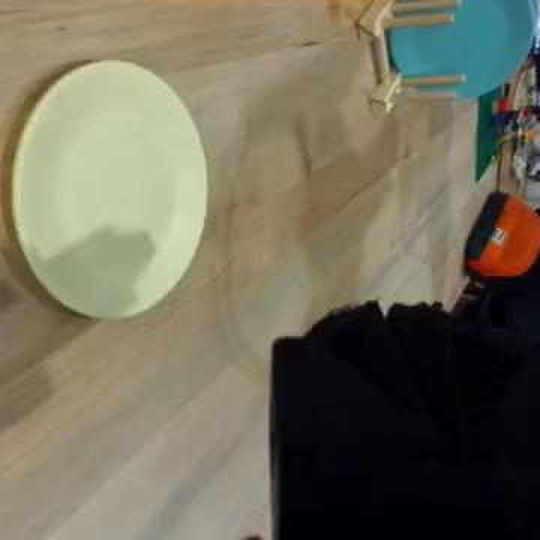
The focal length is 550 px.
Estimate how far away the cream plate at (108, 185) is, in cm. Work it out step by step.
Real size ≈ 11.3 cm
Opposite edges: (108, 62), (108, 317)
Size in the image = 317 − 62 = 255 px
Depth = focal length × real size / size in the image = 550 × 11.3 / 255 = 24.4 cm
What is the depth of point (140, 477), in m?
0.300
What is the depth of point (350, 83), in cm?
45.1
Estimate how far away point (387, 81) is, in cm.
49.2
